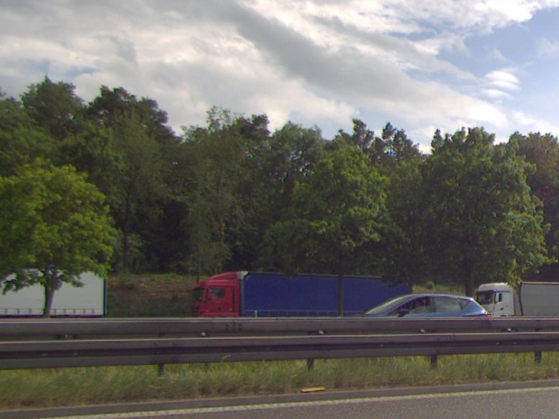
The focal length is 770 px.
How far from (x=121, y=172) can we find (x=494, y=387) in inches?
2522

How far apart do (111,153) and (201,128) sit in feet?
24.4

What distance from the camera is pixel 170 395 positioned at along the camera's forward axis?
31.8 ft

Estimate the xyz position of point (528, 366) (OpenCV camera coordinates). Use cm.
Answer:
(379, 231, 1133)

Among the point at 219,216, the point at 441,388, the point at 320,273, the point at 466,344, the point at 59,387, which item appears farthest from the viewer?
the point at 219,216

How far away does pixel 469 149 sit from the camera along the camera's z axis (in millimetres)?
41561

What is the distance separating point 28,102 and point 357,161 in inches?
2051

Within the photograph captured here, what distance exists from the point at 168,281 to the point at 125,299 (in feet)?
16.8

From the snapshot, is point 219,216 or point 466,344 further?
point 219,216

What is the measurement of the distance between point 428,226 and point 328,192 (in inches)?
241

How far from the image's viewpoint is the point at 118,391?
9675 mm

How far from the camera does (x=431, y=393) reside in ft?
30.3

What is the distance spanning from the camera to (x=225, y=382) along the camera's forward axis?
398 inches

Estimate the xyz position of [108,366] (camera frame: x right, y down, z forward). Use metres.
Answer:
(-2.13, 1.96, 10.64)

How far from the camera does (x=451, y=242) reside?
139ft

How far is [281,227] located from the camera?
3987cm

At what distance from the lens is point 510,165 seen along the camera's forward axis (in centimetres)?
4102

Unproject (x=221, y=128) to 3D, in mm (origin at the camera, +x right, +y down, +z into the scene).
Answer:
(-5003, -7241, 77745)

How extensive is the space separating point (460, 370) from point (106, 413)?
4856 mm

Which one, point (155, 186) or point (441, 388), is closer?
point (441, 388)

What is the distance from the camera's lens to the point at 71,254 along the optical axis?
3782 centimetres

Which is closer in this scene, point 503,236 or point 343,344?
point 343,344

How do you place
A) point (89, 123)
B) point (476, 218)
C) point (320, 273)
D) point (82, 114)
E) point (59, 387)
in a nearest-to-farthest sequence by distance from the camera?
point (59, 387), point (476, 218), point (320, 273), point (89, 123), point (82, 114)
